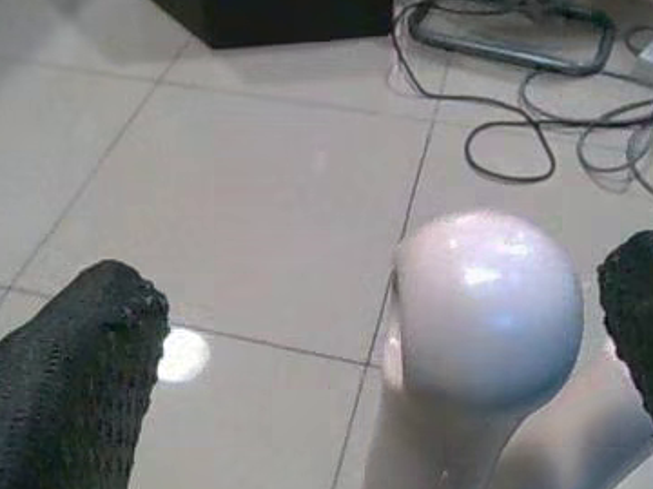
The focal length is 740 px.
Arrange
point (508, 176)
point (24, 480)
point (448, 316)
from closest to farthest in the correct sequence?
point (24, 480)
point (448, 316)
point (508, 176)

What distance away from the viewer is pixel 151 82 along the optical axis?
4.406 ft

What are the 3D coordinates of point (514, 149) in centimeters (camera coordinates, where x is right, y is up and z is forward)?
(30.9, 15.6, 120.4)

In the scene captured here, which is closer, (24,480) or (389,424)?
(24,480)

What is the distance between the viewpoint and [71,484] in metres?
0.068

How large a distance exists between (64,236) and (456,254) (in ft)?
3.557

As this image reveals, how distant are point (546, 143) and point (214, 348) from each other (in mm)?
644

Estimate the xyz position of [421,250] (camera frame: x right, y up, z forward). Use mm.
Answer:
(12, -1, 93)

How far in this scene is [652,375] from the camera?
0.087m

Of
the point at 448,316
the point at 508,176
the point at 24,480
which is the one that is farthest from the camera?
the point at 508,176

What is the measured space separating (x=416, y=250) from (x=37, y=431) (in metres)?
0.049

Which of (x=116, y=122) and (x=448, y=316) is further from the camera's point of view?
(x=116, y=122)

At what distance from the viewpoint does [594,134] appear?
1.222m

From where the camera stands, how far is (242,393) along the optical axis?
917mm

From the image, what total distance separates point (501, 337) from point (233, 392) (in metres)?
0.860

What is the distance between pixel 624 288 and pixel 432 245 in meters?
0.025

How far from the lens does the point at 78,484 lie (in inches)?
2.72

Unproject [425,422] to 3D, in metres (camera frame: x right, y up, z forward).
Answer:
(0.013, -0.023, 0.095)

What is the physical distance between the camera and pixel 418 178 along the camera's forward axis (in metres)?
1.163

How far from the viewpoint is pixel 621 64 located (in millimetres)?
1350

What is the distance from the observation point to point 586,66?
1.333m
